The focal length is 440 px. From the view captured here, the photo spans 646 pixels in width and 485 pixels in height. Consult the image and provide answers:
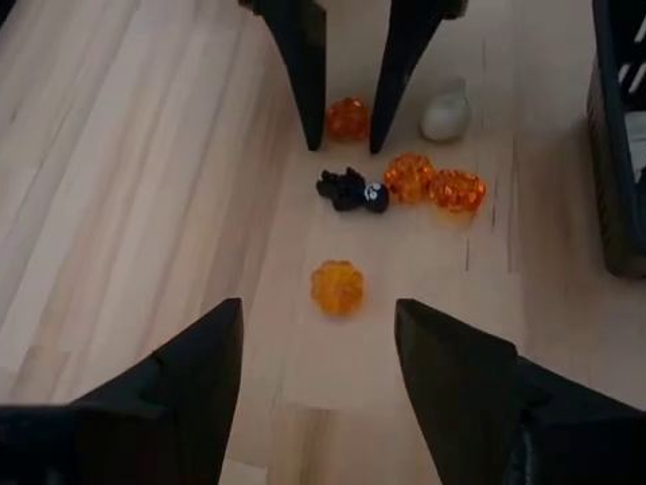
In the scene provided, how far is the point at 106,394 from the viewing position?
0.059 metres

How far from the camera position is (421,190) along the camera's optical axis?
0.205m

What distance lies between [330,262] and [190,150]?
0.374 ft

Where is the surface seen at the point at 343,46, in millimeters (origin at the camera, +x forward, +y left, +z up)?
(261, -12, 116)

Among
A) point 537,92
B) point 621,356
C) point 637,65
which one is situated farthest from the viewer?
point 537,92

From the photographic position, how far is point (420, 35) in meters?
0.186

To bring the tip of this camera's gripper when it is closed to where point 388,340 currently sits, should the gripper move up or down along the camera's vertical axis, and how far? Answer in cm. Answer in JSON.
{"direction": "down", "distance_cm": 2.1}

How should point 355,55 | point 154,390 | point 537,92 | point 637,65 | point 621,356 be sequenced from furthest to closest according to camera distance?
point 355,55, point 537,92, point 637,65, point 621,356, point 154,390

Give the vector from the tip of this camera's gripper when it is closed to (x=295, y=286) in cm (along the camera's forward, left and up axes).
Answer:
(9.1, 1.5, 0.0)

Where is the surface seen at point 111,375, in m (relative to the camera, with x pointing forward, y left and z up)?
(0.197, 0.100, -0.062)

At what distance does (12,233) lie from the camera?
0.803ft

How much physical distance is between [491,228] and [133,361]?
174 millimetres

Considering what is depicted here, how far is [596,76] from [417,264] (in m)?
0.102

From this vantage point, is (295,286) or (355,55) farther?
(355,55)

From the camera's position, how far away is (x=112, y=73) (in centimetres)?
29.0

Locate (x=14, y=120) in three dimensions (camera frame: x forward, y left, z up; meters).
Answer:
(0.289, 0.217, 0.086)

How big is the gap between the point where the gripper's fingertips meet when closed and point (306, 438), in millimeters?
86

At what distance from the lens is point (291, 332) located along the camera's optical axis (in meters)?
0.192

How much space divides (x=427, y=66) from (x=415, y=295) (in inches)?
5.15

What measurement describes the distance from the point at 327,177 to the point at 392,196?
0.032 metres

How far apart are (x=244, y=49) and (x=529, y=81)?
0.167 meters

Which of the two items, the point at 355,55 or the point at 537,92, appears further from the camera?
the point at 355,55

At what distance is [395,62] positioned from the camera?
194 millimetres

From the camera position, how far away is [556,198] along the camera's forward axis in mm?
198

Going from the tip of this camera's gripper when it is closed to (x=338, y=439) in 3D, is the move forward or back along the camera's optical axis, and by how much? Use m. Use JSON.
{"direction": "forward", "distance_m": 0.061}

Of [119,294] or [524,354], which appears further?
[119,294]

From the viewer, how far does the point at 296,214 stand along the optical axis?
0.712 feet
